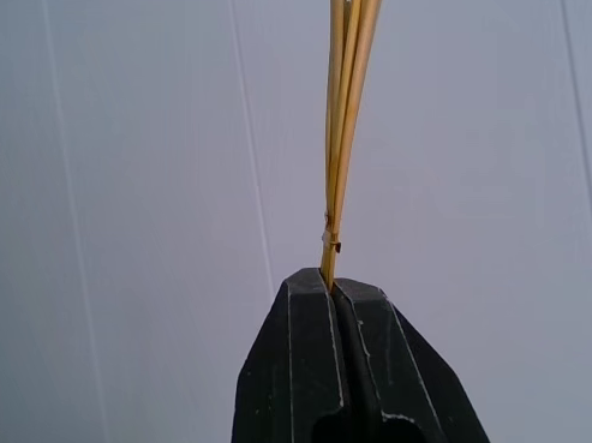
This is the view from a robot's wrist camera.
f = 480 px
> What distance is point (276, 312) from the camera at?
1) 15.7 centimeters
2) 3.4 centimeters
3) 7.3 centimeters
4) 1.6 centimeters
3
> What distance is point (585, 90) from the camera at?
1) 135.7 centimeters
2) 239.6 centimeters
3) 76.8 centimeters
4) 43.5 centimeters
4
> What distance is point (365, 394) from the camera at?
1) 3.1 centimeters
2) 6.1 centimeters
2
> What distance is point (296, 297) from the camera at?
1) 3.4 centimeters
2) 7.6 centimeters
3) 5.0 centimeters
2
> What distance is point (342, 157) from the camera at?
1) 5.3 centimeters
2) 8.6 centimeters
2
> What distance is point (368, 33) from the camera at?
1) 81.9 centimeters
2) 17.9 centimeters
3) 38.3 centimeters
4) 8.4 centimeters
4
